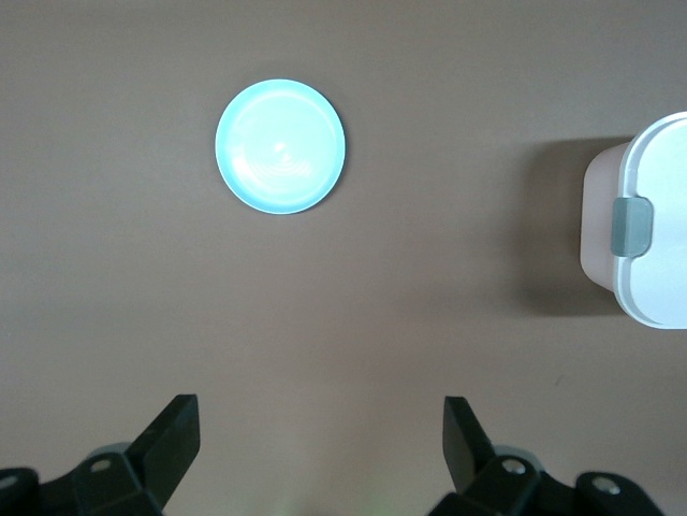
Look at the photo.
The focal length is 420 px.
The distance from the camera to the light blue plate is 595 mm.
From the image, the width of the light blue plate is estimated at 184 mm.
